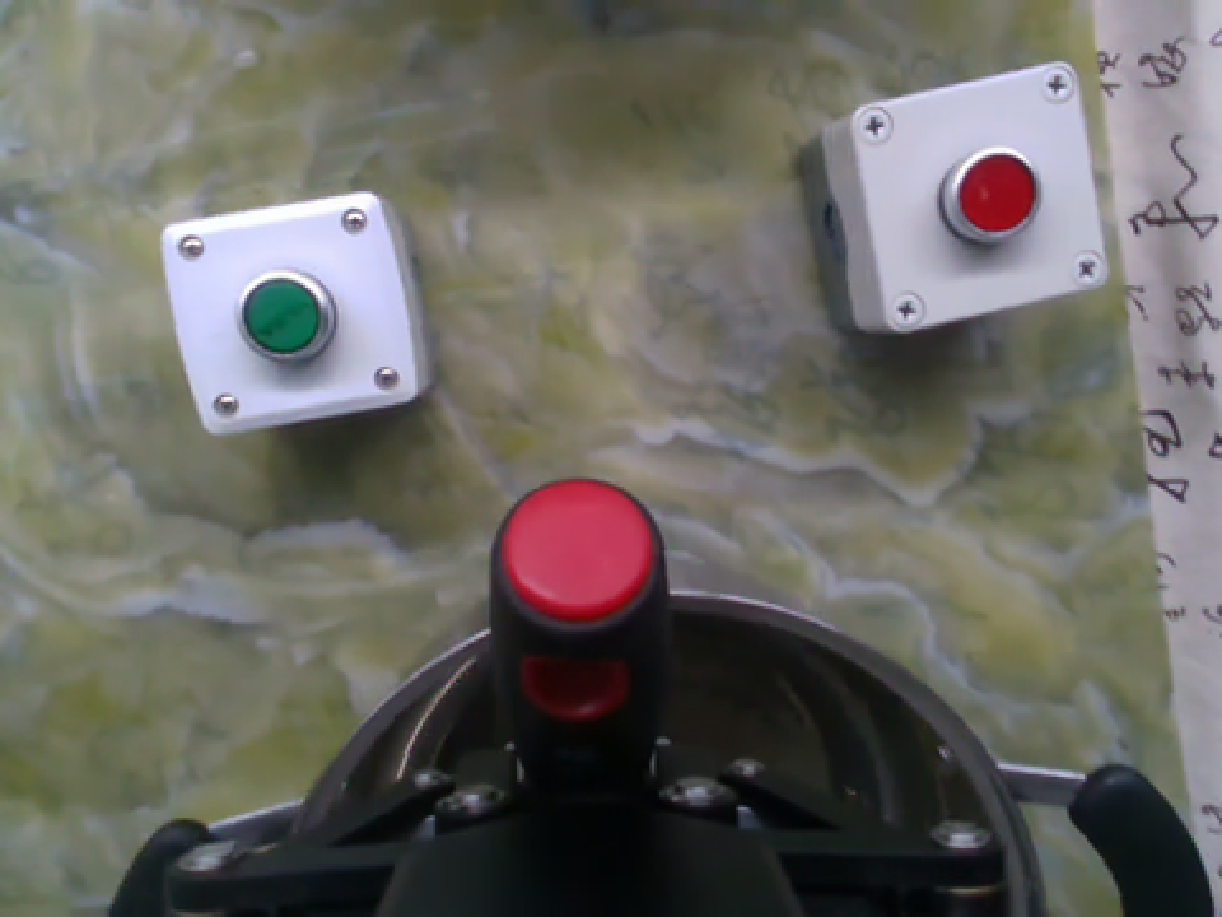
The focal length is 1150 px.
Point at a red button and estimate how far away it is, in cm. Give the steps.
Location: (991, 192)
Edges: (951, 220), (1032, 171)
Size in pixels = √((1032 - 951)² + (220 - 171)²) = 95 px
Physical size ≈ 2.8 cm
Depth = focal length × physical size / size in pixels = 1150 × 2.8 / 95 = 33.9 cm
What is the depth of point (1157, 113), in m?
0.443
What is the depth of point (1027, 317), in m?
0.459
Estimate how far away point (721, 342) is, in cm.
45.4
